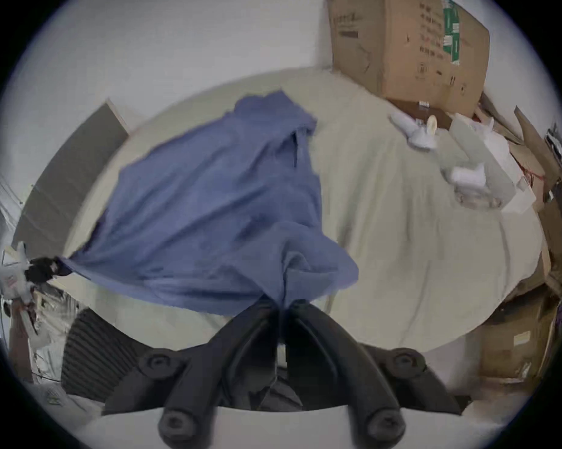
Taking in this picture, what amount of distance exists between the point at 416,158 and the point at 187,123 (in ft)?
2.33

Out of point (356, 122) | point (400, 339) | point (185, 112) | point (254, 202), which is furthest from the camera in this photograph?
point (185, 112)

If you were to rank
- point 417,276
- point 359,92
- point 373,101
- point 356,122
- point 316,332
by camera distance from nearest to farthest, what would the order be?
point 316,332 → point 417,276 → point 356,122 → point 373,101 → point 359,92

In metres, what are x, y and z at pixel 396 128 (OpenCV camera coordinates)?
(0.272, -0.224, 0.304)

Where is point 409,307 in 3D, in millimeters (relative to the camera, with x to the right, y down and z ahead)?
(151, 98, 151)

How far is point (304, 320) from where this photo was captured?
2.93 inches

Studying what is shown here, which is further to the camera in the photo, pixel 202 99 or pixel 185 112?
pixel 202 99

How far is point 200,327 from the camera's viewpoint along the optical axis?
0.18 m

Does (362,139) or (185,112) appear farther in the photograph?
(185,112)

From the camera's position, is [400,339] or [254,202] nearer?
[400,339]

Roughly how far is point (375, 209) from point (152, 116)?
1448mm

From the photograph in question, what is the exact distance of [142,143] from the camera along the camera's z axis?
571 mm

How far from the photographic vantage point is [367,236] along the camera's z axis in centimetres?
20.2

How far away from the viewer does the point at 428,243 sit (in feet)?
0.58

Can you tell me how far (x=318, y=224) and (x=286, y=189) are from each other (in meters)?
0.07

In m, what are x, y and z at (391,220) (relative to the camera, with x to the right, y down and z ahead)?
(0.151, -0.005, 0.206)

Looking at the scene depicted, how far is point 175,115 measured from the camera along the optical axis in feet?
2.08

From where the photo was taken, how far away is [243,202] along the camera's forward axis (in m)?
0.25

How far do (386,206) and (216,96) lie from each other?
836 mm

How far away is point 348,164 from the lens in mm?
265

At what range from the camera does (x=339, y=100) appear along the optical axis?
1.301 feet

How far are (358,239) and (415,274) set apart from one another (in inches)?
3.53

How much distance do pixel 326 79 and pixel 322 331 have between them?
807 millimetres
